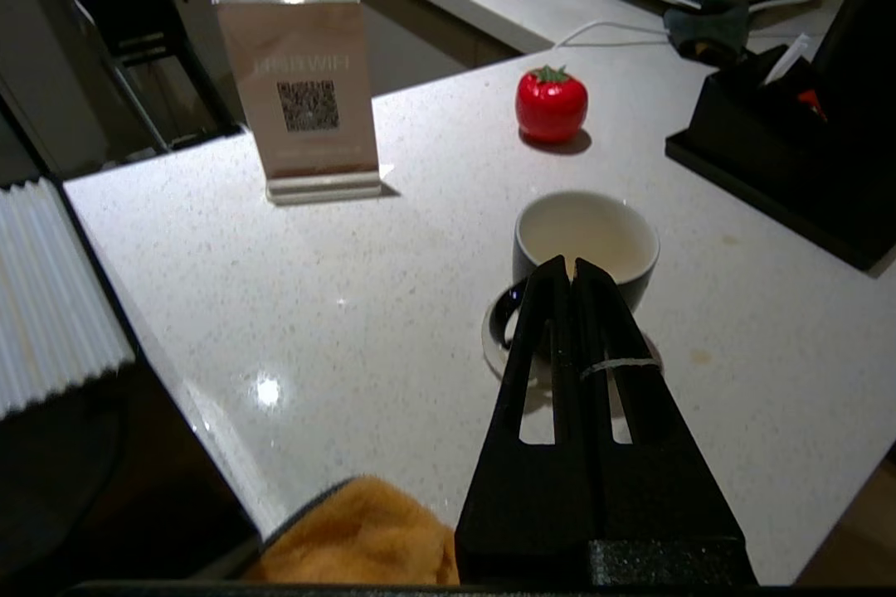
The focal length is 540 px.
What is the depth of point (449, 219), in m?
0.490
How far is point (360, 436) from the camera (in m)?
0.338
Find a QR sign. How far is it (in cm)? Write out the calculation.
Pixel: (307, 96)
Opposite edges: (282, 107), (336, 104)
Apparent size = sqrt((336 - 282)**2 + (107 - 104)**2) = 54 px
True size ~ 4.3 cm
Depth = focal length * true size / apparent size = 540 * 4.3 / 54 = 43.0 cm
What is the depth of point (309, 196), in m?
0.490
